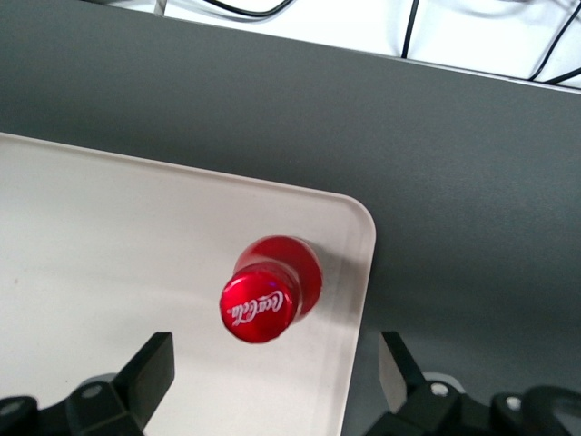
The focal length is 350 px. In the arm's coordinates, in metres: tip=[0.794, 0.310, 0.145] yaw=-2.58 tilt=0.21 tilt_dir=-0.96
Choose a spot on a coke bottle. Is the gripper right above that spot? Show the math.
Coke bottle: at (269, 291)
Where the gripper would land: (287, 293)
Gap right in the picture ≈ 0.002 m
Gap up in the picture ≈ 0.026 m
Picture right, in the arm's axes = (cos(yaw), sin(yaw)) = (cos(-2.58), sin(-2.58)) = (-0.846, -0.533)
Picture up, in the arm's axes = (-sin(yaw), cos(yaw)) = (0.533, -0.846)
Move = gap right × picture right + gap up × picture up = 0.002 × (-0.846, -0.533) + 0.026 × (0.533, -0.846) = (0.012, -0.023) m
Goal = tip + move = (0.794, 0.310) + (0.012, -0.023) = (0.806, 0.287) m
Distance to move = √(0.012² + (-0.023)²) = 0.026 m
Lined up (within 0.02 m)? 0.026 ≥ 0.02, so no
